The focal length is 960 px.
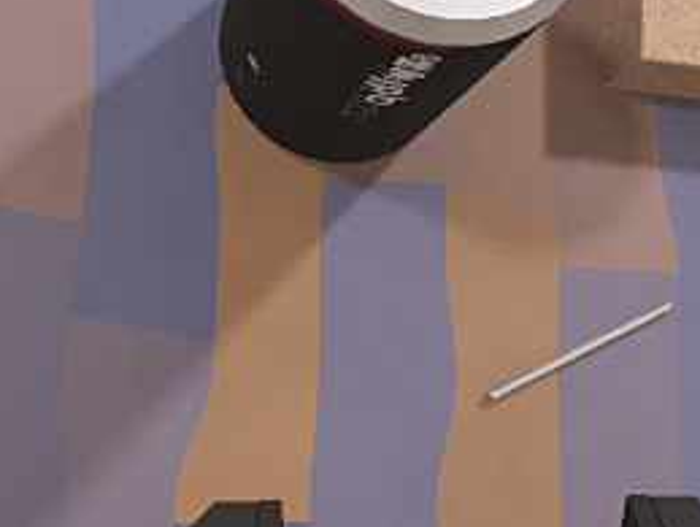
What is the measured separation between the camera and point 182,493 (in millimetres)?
272

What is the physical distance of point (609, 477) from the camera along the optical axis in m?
0.303

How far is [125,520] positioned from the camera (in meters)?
0.268

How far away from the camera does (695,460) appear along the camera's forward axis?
31.0 cm
